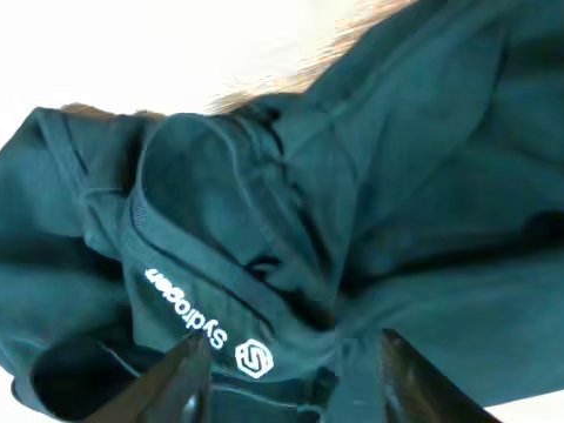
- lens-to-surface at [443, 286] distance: 8.3 inches.
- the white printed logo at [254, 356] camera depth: 6.9 inches.
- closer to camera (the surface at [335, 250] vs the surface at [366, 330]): The surface at [335, 250].
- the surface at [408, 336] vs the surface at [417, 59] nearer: The surface at [417, 59].
